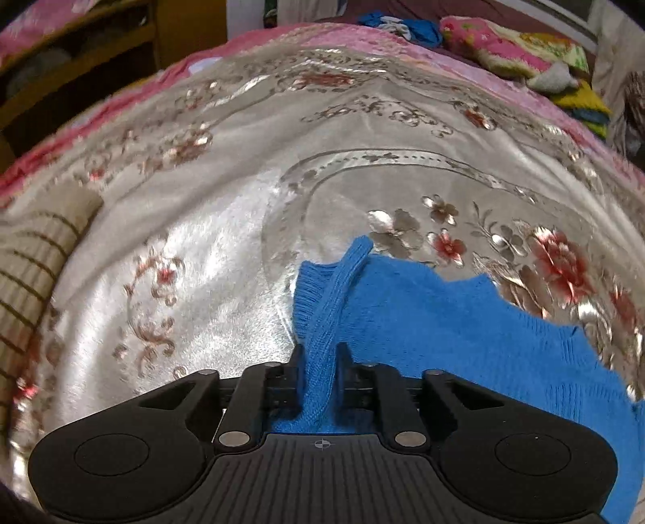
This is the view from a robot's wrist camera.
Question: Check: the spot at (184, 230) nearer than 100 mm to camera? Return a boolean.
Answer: False

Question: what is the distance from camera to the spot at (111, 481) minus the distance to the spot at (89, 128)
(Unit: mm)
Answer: Estimated -321 mm.

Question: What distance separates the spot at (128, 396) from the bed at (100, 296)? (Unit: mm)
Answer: Close to 89 mm.

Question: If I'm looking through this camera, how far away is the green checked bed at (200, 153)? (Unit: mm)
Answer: This image doesn't seem to have a green checked bed in it.

